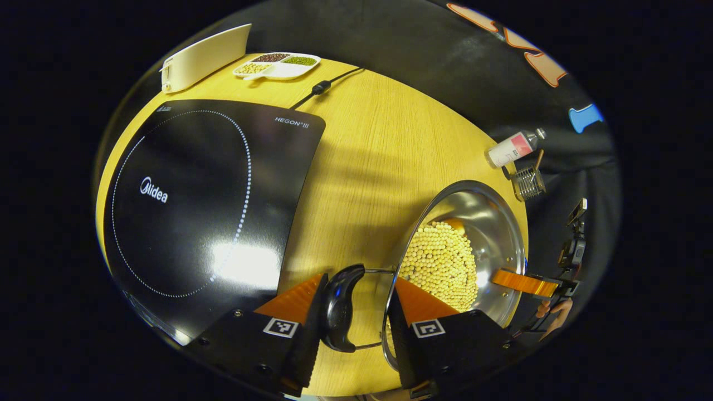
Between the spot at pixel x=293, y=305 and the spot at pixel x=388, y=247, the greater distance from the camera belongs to the spot at pixel x=388, y=247.
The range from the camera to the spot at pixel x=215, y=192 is 0.10m.
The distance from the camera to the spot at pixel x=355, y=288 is 0.17m.
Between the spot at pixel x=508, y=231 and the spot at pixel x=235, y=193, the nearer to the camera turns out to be the spot at pixel x=235, y=193.
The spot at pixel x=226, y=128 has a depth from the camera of 0.11m.
